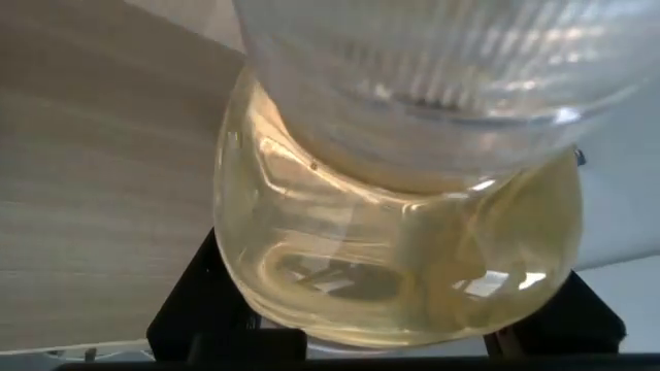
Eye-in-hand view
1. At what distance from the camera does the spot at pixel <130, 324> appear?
368 millimetres
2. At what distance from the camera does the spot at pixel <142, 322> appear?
376 millimetres
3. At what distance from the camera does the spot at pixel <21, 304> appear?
313 millimetres
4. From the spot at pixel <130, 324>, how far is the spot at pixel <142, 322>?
12 millimetres
